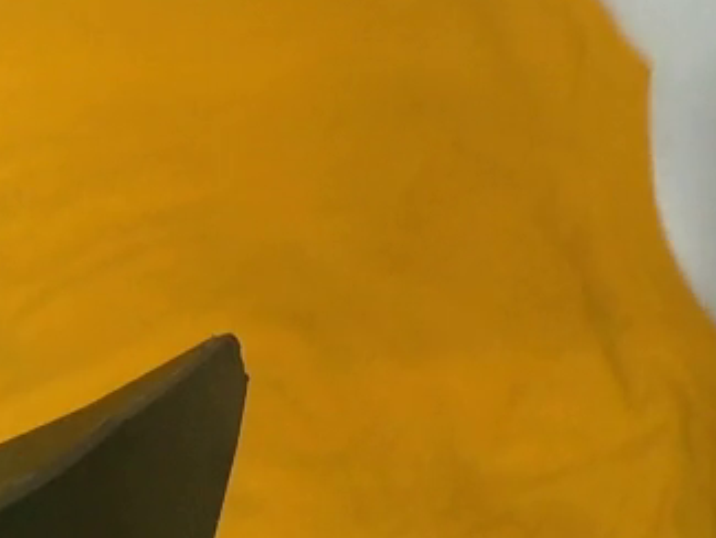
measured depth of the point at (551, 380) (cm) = 33.8
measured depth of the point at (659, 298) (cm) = 33.1
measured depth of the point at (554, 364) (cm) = 33.7
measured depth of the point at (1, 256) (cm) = 35.8
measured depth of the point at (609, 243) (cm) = 33.1
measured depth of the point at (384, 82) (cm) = 33.5
